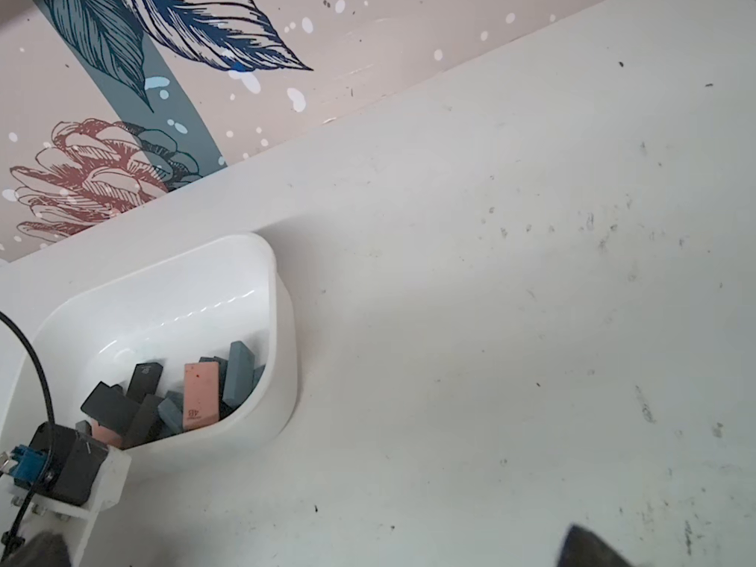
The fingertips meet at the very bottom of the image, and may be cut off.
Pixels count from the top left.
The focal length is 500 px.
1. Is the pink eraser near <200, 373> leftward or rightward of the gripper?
Going by the photo, left.
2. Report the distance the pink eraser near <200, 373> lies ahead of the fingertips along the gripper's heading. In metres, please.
The pink eraser near <200, 373>: 0.24 m.
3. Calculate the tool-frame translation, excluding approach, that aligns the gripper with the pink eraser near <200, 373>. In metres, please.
Go 0.08 m left and 0.14 m down.
